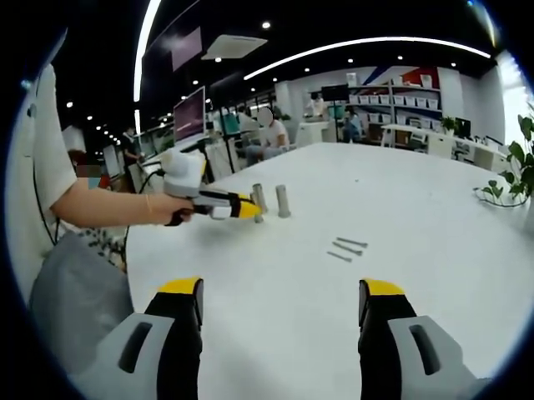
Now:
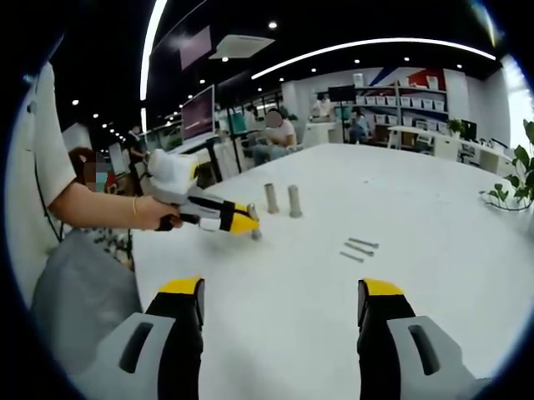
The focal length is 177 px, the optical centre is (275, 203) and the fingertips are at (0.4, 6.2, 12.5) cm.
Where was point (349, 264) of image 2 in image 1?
[337, 264]
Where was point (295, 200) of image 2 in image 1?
[283, 200]
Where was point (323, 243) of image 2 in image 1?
[312, 243]
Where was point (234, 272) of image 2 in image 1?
[227, 272]
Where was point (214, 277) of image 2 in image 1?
[210, 276]
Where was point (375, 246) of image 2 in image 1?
[364, 245]
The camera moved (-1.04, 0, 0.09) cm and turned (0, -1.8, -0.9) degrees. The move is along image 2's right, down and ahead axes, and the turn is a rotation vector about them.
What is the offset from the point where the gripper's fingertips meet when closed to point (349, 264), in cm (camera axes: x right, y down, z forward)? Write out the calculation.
Same point in image 1: (337, 264)
Lens distortion: small
With the camera's turn undone = (337, 264) rotated by (0, 1.8, 0.9) degrees = (342, 266)
Disparity in x = 342 − 349 = -7 px, too small to triangulate
Depth ≈ 22.4 cm
Right of the camera ≈ 10.4 cm
Down from the camera ≈ 8.7 cm
From the fingertips = (right, down, depth) − fingertips = (10.4, 8.7, 22.4) − (0.4, 6.2, 12.5) = (10.0, 2.5, 9.9) cm
Would the fingertips close on that exact spot? no
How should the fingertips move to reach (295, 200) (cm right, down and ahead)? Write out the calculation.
Same point in image 1: (283, 200)
Lens distortion: small
With the camera's turn undone = (283, 200) rotated by (0, 1.8, 0.9) degrees = (289, 200)
Disparity in x = 289 − 295 = -6 px, too small to triangulate
Depth ≈ 34.6 cm
Right of the camera = (x − centre x) × depth ÷ focal length = (295 − 275) × 34.6 ÷ 177 = 3.9 cm
Down from the camera = (y − centre y) × depth ÷ focal length = (200 − 203) × 34.6 ÷ 177 = -0.6 cm
From the fingertips = (right, down, depth) − fingertips = (3.9, -0.6, 34.6) − (0.4, 6.2, 12.5) = (3.5, -6.8, 22.1) cm
Would the fingertips close on that exact spot? no
